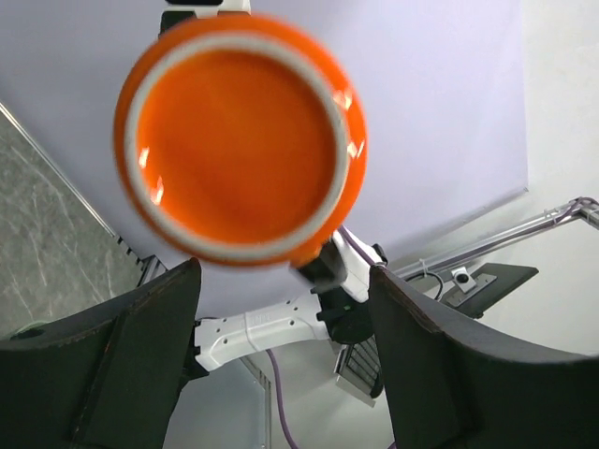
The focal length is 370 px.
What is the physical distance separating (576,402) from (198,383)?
0.841 m

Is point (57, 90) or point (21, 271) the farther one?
point (57, 90)

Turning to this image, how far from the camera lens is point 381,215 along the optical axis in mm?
858

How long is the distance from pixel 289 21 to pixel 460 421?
67.4cm

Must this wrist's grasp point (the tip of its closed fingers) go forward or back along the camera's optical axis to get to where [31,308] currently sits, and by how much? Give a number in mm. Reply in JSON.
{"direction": "forward", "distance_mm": 334}

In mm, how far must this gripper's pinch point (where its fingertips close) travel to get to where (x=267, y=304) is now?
798

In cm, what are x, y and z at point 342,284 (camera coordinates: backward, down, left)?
(-47.4, 7.5, -5.7)

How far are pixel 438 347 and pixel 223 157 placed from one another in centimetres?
8.8

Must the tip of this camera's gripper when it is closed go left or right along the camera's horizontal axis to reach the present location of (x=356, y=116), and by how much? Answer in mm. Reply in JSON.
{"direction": "right", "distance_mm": 25}

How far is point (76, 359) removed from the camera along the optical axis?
6.8 cm

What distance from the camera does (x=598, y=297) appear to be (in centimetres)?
108.3

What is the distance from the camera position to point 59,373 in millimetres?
64

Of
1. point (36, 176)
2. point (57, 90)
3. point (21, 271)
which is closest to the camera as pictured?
point (21, 271)

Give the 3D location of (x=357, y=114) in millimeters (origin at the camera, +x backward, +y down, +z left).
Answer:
(-121, -37, -19)

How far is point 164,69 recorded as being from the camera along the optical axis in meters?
0.112

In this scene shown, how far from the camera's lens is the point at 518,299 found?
1055mm

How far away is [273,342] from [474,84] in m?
0.629

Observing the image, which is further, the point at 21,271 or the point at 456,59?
the point at 456,59

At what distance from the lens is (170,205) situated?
12.6cm

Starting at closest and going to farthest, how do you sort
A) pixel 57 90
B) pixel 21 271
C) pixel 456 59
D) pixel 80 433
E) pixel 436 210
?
pixel 80 433 < pixel 21 271 < pixel 57 90 < pixel 456 59 < pixel 436 210

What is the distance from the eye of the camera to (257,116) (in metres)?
0.121

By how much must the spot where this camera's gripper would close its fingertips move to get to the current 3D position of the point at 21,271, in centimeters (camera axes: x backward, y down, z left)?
(-34.2, 4.3, 36.9)

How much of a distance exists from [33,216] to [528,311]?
124.6cm

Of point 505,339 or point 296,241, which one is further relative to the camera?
point 296,241

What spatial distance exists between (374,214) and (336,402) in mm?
790

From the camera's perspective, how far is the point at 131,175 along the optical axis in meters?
0.121

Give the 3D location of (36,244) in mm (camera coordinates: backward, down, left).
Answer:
(-530, 26, 384)
